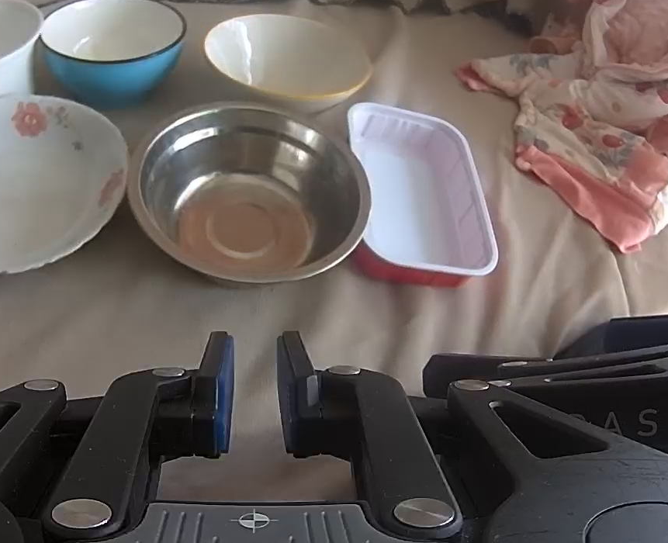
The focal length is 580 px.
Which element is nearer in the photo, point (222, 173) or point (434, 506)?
point (434, 506)

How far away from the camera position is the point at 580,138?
606 mm

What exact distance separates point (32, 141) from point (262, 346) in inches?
10.19

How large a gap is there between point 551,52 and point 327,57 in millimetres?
384

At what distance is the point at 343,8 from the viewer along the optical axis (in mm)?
737

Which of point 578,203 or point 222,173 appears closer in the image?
point 222,173

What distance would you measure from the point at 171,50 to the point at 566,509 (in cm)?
47.9

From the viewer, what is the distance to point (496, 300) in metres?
0.462

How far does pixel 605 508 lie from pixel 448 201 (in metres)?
0.462

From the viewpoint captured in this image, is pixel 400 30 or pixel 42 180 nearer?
pixel 42 180

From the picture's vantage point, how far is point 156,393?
0.092 meters

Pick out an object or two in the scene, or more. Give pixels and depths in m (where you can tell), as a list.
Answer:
- steel bowl [247,191]: 0.461 m
- blue bowl [113,57]
- flowered plate [8,183]: 0.404 m

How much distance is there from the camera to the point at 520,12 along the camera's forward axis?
83.4cm

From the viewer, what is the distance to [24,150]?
1.394ft

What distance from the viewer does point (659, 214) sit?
1.752 feet

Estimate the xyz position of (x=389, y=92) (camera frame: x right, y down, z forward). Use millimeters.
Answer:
(61, -184, 585)

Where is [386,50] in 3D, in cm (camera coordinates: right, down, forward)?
(6.5, -25.1, 63.3)

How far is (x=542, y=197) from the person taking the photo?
0.551 m
